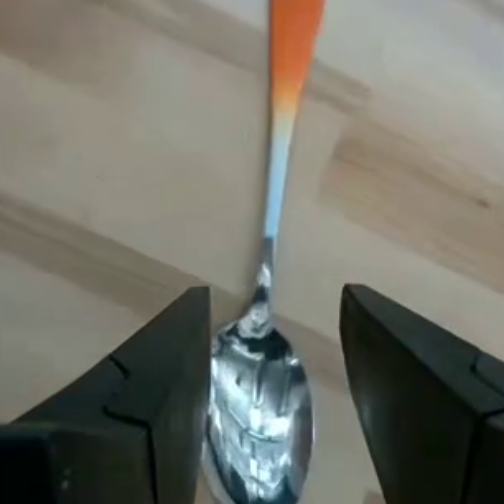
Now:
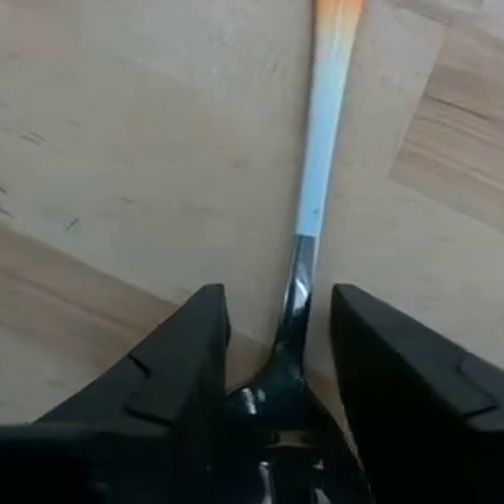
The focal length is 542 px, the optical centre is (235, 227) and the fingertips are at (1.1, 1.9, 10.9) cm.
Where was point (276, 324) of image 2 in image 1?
[251, 288]
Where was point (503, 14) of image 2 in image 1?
[380, 108]
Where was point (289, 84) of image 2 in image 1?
[255, 148]
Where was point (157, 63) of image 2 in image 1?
[177, 134]
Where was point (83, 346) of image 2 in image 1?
[134, 299]
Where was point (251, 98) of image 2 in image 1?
[234, 156]
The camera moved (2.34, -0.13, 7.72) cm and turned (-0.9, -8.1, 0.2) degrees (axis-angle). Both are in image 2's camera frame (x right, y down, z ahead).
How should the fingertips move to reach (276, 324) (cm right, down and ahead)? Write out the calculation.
In image 1: (251, 288)
Lens distortion: small
Without the rotation = (251, 288) rotated by (0.9, 8.1, -0.2) degrees = (329, 280)
Shift in x = 329 - 276 = 53 px
Pixels from centre = 329 - 235 = 94 px
Depth = (focal length · move right - pixels from centre · move ahead) / shift = (542 · 2.34 - 94 · 7.72) / 53 = (1268.28 - 725.68) / 53 = 542.6 / 53 = 10.2 cm
Right of the camera = (x - centre x) · depth / focal length = (276 - 235) · 10.2 / 542 = 0.8 cm
Down from the camera = (y - centre y) · depth / focal length = (324 - 227) · 10.2 / 542 = 1.8 cm
Offset = (right, down, depth) - fingertips = (0.8, 1.8, 10.2) - (1.1, 1.9, 10.9) = (-0.3, -0.1, -0.7) cm
If I closed now, would that point be between the fingertips? yes
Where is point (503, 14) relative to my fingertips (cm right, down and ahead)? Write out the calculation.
In image 1: (380, 108)
Lens distortion: small
Without the rotation = (380, 108) rotated by (0.9, 8.1, -0.2) degrees = (466, 92)
Shift in y = 92 - 14 = 78 px
Pixels from centre = 92 - 227 = -135 px
Depth = (focal length · move down - pixels from centre · move ahead) / shift = (542 · (-0.13) - (-135) · 7.72) / 78 = (-70.46 - (-1042.2)) / 78 = 971.74 / 78 = 12.5 cm
Right of the camera = (x - centre x) · depth / focal length = (503 - 235) · 12.5 / 542 = 6.2 cm
Down from the camera = (y - centre y) · depth / focal length = (14 - 227) · 12.5 / 542 = -4.9 cm
Offset = (right, down, depth) - fingertips = (6.2, -4.9, 12.5) - (1.1, 1.9, 10.9) = (5.1, -6.8, 1.6) cm
If I closed now, would that point be between the fingertips? no
